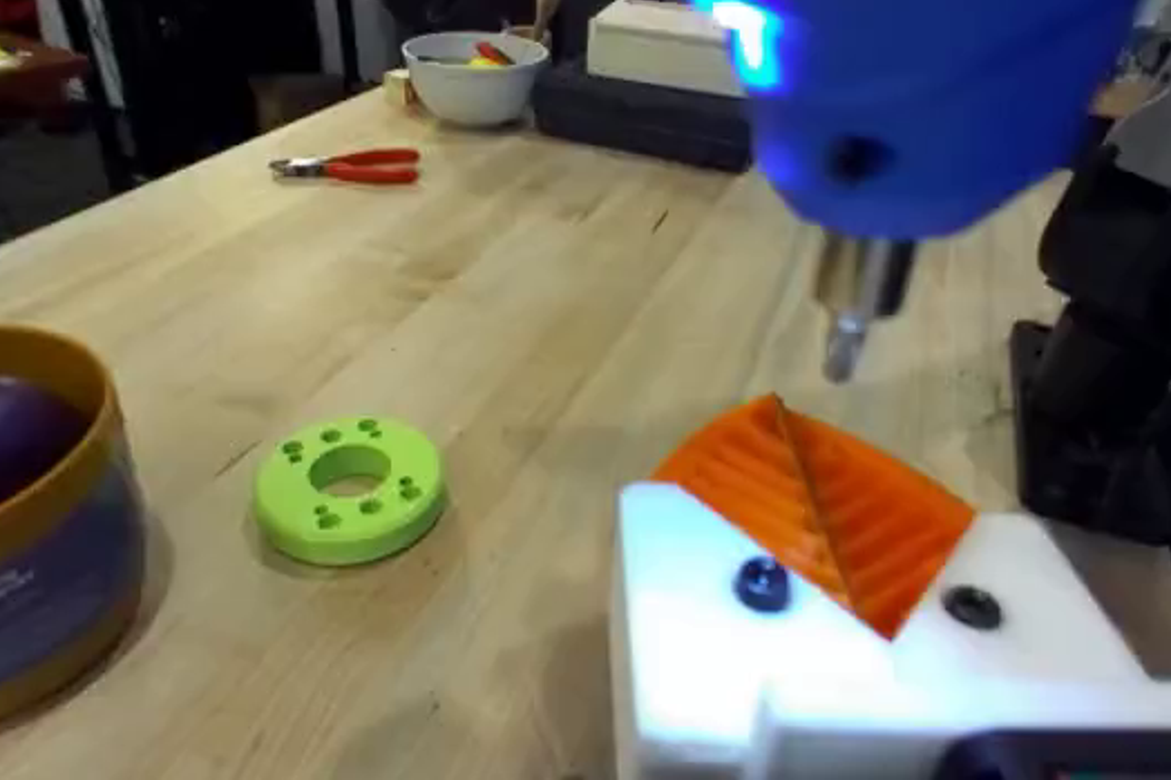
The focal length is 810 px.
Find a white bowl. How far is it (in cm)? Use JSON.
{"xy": [472, 77], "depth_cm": 80.7}
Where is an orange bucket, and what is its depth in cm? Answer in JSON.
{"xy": [7, 557], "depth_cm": 25.9}
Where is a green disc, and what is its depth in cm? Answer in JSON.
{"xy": [349, 486], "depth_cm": 40.3}
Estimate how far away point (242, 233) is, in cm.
63.6
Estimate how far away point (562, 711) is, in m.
0.312
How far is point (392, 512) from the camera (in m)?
0.366
